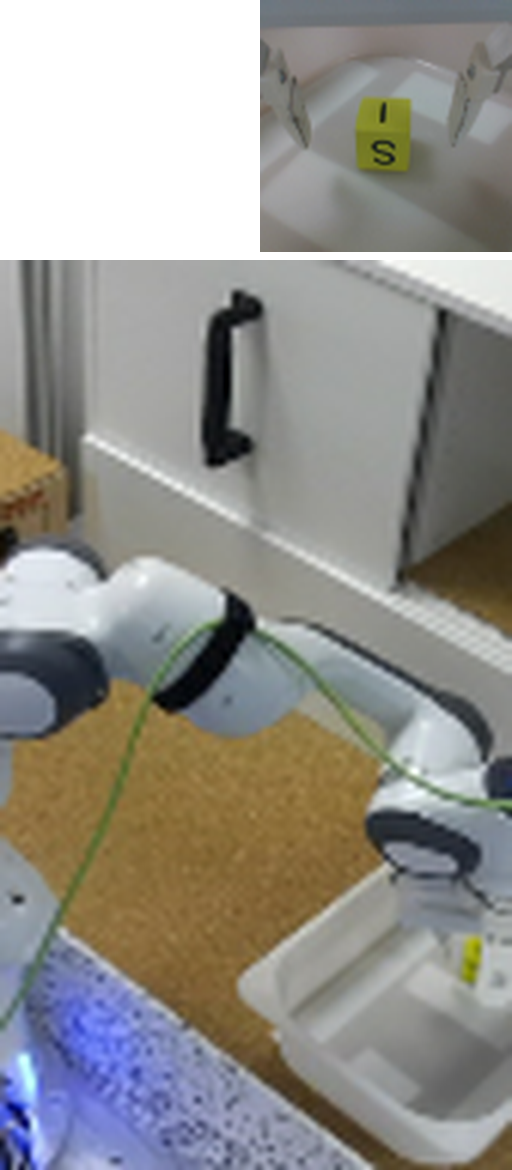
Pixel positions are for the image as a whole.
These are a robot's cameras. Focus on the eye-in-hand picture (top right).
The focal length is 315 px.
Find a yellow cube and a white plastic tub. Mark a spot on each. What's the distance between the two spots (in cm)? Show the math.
Yellow cube: at (384, 136), depth ≈ 17.5 cm
White plastic tub: at (321, 202), depth ≈ 18.4 cm
Gap in the image plane ≈ 5.3 cm
Depth gap = 18.4 - 17.5 = 0.9 cm
Total distance = √(gap in the image plane² + depth gap²) = √(5.3² + 0.9²) = 5.4 cm
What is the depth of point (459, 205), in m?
0.18
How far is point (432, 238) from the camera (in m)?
0.17
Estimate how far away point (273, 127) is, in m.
0.23
